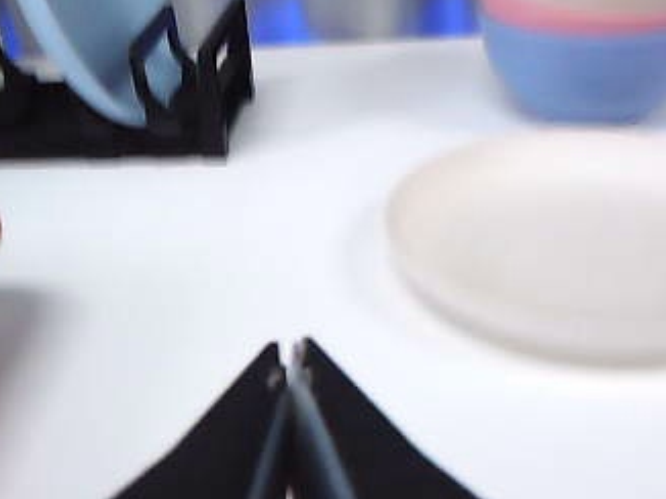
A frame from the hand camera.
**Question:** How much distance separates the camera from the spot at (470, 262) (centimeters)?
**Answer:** 47.4

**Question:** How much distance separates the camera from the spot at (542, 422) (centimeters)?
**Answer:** 37.7

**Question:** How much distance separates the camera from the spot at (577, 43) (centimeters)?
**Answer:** 54.9

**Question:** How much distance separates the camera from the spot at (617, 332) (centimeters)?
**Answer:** 37.8

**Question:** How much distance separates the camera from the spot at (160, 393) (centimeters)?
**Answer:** 40.7

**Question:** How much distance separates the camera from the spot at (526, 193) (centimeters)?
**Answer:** 52.7

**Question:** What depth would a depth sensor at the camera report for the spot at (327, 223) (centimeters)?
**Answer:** 52.9

